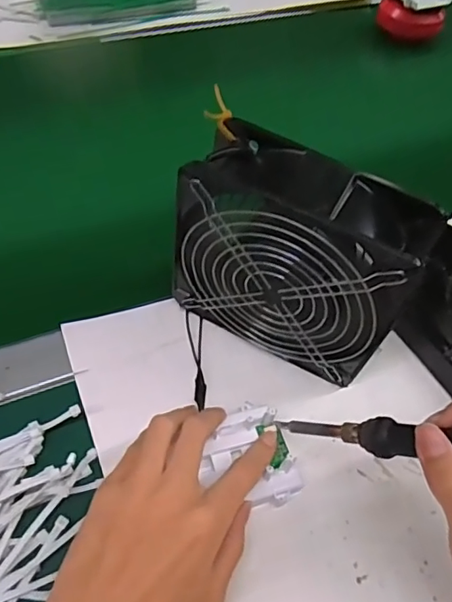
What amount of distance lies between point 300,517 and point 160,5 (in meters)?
0.65

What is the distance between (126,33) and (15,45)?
0.451 feet

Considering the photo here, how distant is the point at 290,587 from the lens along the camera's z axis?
31.1 cm

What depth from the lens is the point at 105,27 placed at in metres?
0.66

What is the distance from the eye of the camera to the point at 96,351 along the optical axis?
384 mm

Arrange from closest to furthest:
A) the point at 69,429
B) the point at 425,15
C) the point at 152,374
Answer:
the point at 69,429, the point at 152,374, the point at 425,15

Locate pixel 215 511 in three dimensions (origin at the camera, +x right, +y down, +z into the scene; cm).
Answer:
(-0.6, 11.2, 27.6)

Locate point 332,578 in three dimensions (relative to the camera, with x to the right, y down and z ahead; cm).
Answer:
(6.5, 16.9, 31.8)

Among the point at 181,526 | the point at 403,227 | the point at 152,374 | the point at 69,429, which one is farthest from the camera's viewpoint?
the point at 152,374

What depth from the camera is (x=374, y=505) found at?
0.34 meters

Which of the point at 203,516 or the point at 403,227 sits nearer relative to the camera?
the point at 203,516

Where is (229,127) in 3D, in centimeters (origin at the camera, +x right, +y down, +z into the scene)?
(0.2, -10.7, 32.2)

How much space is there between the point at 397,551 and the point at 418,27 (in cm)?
63.9

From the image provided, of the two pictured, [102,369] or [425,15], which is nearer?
[102,369]

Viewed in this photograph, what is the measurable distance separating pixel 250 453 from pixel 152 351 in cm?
11.4

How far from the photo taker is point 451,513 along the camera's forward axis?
25.7cm

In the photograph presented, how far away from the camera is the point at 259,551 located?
0.32m

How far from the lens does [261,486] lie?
32.8 cm

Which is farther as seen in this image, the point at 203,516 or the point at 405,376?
the point at 405,376

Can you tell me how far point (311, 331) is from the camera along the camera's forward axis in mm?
350

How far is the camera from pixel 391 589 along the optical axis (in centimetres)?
31.6

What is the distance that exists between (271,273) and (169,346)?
113mm

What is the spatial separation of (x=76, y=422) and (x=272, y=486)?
0.14 meters
